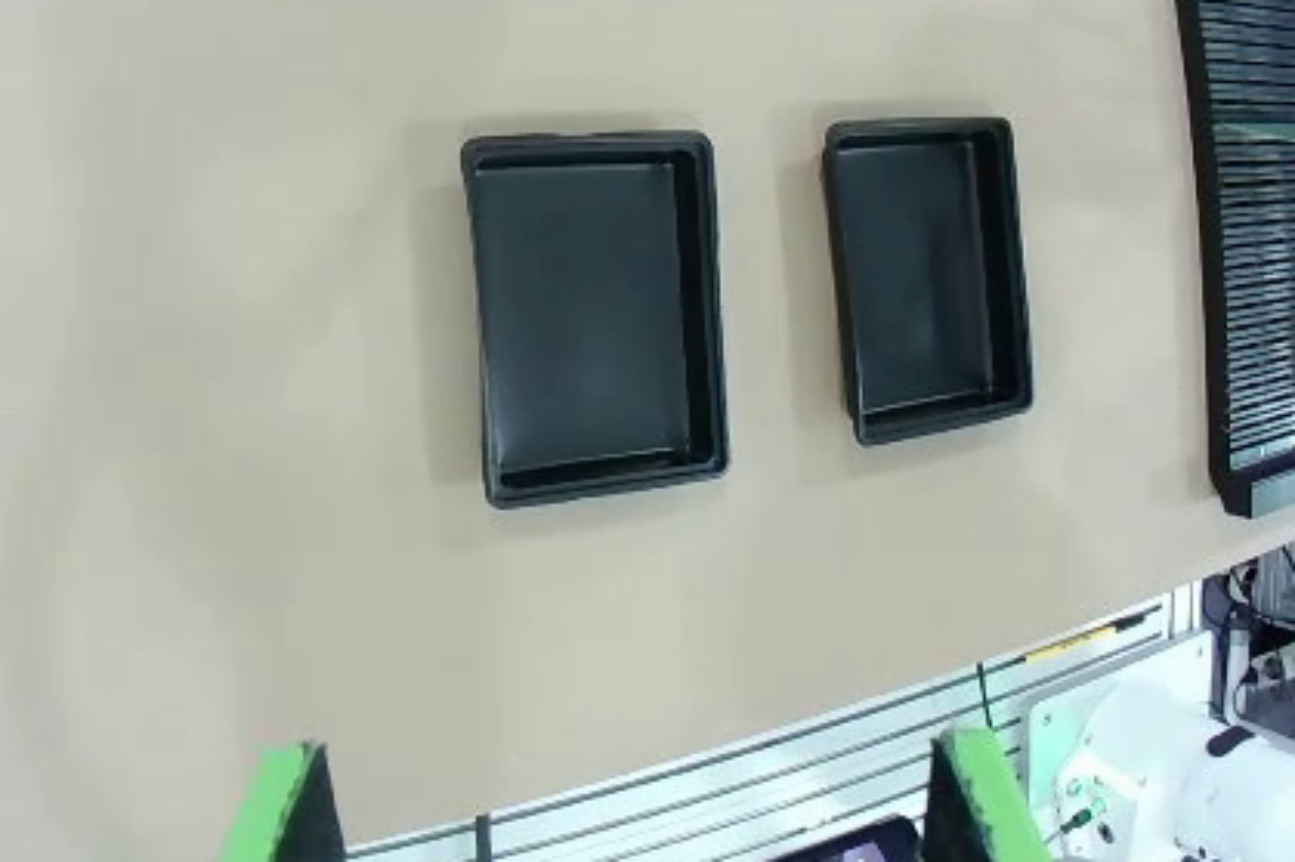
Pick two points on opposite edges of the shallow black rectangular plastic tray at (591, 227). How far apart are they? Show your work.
Actual span ≈ 18.8 cm
Opposite edges: (585, 136), (610, 491)
Span in the image = √((610 - 585)² + (491 - 136)²) = 356 px
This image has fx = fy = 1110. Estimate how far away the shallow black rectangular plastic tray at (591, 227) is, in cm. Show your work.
Depth = focal length · actual span / span in the image = 1110 · 18.8 / 356 = 58.6 cm
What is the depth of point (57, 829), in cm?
53.5
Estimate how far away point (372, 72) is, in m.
0.549
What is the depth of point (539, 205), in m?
0.589
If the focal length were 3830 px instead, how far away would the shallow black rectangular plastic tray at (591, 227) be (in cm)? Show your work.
Depth = focal length · actual span / span in the image = 3830 · 18.8 / 356 = 202.3 cm
